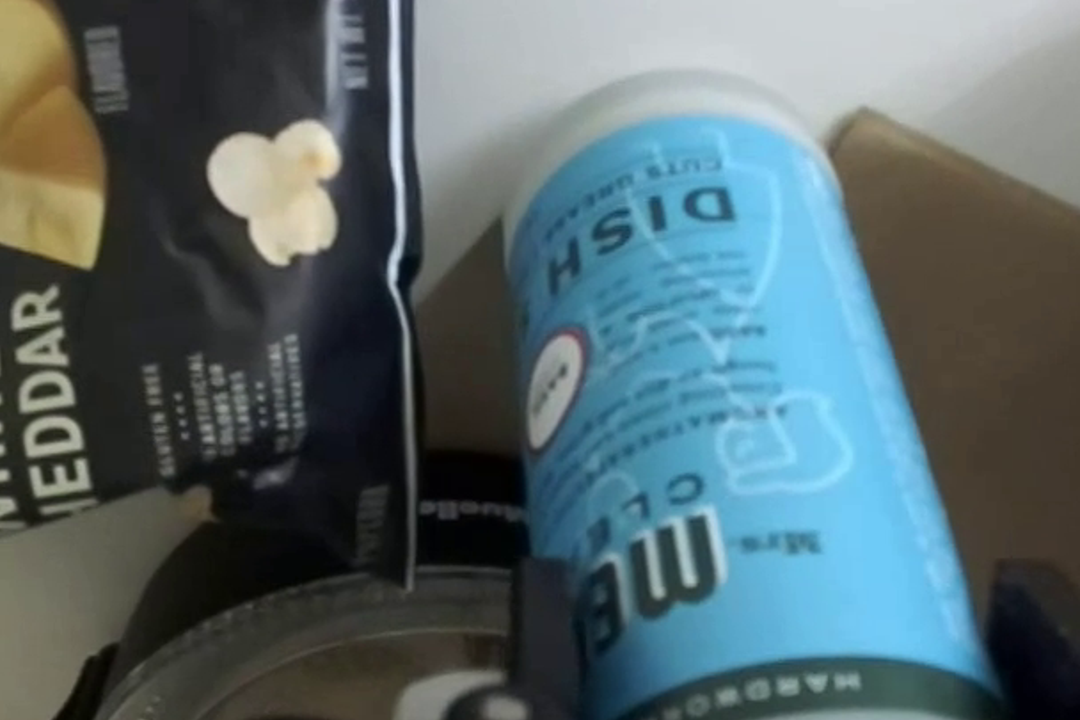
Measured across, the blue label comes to 5.5 cm.
